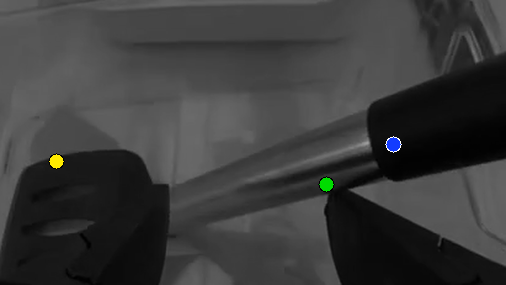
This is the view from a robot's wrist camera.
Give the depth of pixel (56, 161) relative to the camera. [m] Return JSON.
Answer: {"result_m": 0.222}
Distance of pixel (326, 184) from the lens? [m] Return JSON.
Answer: {"result_m": 0.103}
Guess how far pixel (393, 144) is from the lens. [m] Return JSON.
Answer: {"result_m": 0.091}
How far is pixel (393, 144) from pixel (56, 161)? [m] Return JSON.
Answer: {"result_m": 0.196}
